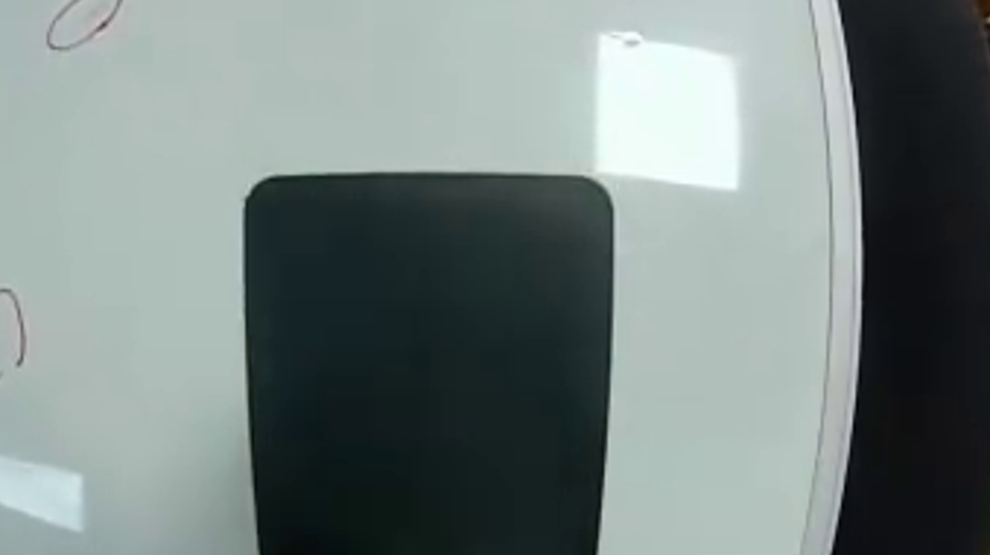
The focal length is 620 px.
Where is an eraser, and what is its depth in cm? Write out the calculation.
Pixel: (427, 477)
Endpoints: (255, 502), (600, 502)
Span in the image = 600 - 255 = 345 px
Physical span ~ 5.0 cm
Depth = focal length * physical span / span in the image = 620 * 5.0 / 345 = 9.0 cm
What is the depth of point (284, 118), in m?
0.22
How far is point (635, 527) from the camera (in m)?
0.22
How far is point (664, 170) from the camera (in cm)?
21.5
